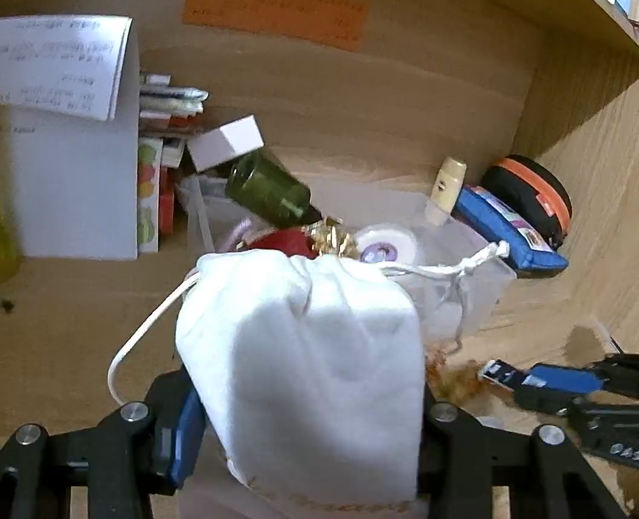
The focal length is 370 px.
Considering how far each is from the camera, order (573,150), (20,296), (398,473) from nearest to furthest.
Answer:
(398,473), (20,296), (573,150)

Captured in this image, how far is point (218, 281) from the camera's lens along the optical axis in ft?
0.29

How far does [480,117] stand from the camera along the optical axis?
19.79 inches

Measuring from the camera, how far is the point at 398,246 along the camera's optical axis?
27.6 centimetres

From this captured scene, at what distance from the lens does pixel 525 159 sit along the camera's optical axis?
47.8 cm

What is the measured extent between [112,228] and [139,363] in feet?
0.44

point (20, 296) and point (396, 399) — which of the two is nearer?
point (396, 399)

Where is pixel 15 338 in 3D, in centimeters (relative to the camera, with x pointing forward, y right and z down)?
(20.1, -21.9, 6.0)

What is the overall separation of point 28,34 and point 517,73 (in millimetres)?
616

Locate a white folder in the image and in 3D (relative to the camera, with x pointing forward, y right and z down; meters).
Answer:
(73, 182), at (0.259, -0.205, -0.064)

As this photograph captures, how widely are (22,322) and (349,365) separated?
10.60 inches

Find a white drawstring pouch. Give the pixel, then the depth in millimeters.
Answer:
(303, 370), 73 millimeters

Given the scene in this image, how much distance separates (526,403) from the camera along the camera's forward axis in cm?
21.3

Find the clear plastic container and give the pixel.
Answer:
[491,285]

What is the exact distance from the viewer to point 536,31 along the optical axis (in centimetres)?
43.8

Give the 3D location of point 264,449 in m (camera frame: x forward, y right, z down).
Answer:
(0.070, -0.011, 0.040)

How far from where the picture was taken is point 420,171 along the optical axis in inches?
20.73

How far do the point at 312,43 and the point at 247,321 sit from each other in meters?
0.40

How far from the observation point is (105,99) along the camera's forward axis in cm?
19.4

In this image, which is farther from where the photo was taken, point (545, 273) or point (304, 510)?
point (545, 273)
